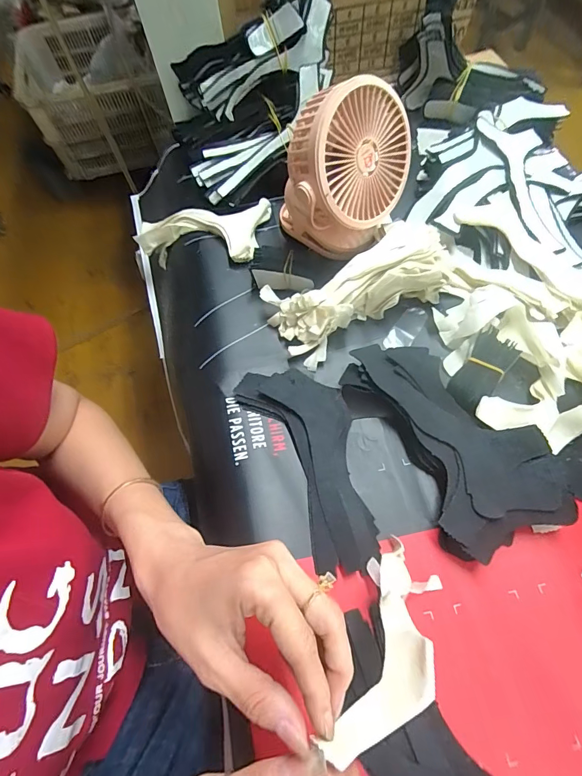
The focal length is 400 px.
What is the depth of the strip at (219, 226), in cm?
52.3
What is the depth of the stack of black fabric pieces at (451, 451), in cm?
37.4
